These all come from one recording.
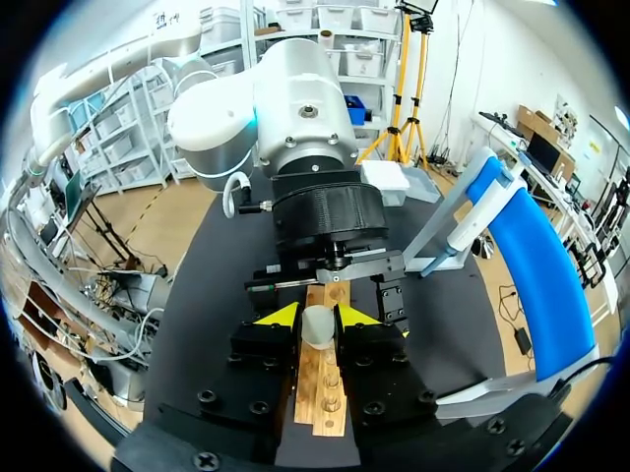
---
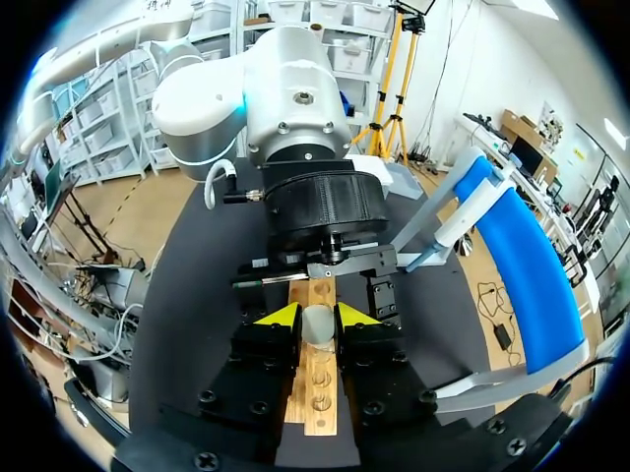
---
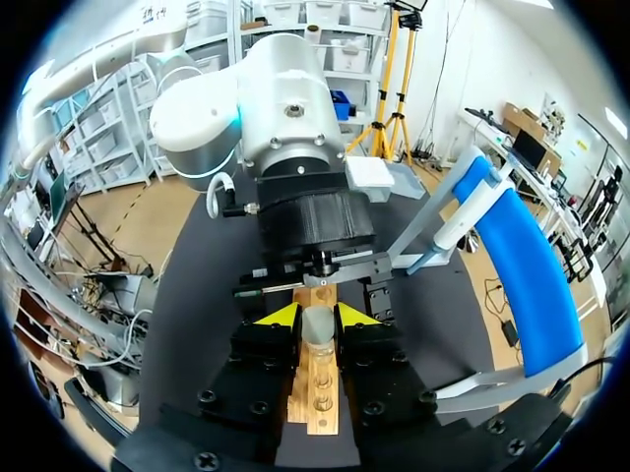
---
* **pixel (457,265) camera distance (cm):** 39.6
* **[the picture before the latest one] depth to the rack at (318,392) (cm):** 17.7
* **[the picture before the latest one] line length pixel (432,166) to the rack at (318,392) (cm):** 273.9
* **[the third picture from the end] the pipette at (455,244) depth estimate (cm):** 21.4
